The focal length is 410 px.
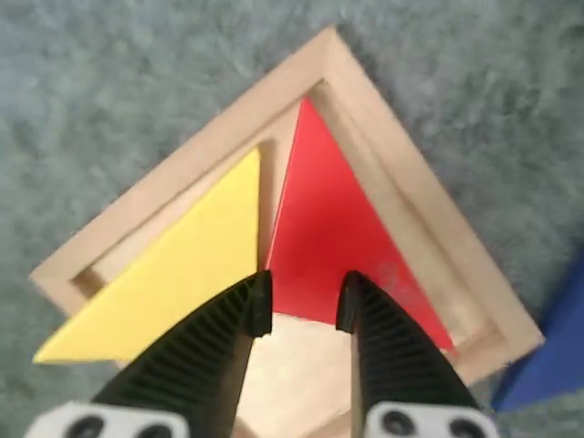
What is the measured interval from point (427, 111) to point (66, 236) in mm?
125

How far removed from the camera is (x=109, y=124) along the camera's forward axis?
5.08 inches

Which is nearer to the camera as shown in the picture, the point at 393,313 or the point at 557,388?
the point at 393,313

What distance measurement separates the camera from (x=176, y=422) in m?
0.072

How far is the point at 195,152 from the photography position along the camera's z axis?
0.125m

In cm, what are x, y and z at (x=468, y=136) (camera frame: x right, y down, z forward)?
(5.1, -2.5, 12.6)

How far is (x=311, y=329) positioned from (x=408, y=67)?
0.091 m

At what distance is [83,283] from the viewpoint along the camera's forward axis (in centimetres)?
14.0

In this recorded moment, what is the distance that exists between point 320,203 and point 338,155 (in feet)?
0.053

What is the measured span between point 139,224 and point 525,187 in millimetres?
123

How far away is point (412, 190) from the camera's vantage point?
12.3 cm

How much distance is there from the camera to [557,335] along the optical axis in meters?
0.136

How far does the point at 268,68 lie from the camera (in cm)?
12.3

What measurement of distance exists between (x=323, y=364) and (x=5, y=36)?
0.147m

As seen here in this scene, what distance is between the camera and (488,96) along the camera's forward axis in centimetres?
12.2

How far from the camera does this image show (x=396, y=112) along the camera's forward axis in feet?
0.409

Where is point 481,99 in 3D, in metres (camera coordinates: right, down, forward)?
(0.054, -0.036, 0.123)

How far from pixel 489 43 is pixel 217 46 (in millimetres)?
79

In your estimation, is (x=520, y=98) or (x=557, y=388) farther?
(x=557, y=388)

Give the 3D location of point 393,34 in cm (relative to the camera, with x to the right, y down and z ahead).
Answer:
(2.7, -5.3, 11.9)
